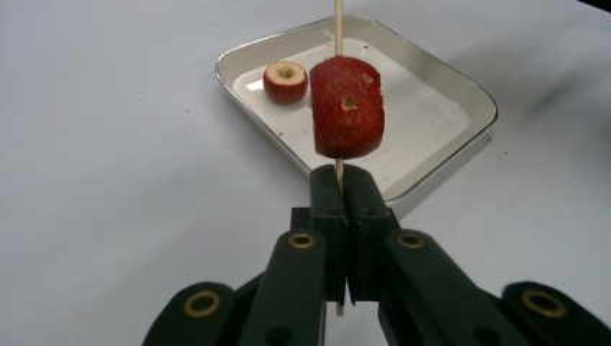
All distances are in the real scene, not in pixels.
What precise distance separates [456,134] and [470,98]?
35 mm

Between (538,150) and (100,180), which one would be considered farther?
(538,150)

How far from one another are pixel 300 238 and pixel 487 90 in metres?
0.250

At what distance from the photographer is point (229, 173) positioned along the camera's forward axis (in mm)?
174

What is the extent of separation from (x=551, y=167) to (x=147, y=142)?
0.257 meters

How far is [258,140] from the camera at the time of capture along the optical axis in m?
0.191

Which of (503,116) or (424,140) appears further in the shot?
(503,116)

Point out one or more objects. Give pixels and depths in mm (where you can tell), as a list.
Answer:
- smooth matt white table (108, 165): 168 mm
- glossy metal tray (463, 94): 228 mm
- skewer (339, 22)

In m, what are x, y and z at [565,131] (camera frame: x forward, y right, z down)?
(0.231, 0.194, -0.031)

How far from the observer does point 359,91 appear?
0.084 m

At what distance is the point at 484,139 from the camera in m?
0.217

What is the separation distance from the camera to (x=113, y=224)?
149mm

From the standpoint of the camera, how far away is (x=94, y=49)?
0.227 meters

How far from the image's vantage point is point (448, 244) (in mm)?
163

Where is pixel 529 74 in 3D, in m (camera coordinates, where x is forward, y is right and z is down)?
(0.277, 0.200, -0.088)

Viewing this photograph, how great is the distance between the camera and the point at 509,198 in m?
0.187

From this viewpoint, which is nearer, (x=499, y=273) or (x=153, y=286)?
(x=153, y=286)

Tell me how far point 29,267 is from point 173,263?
0.059m
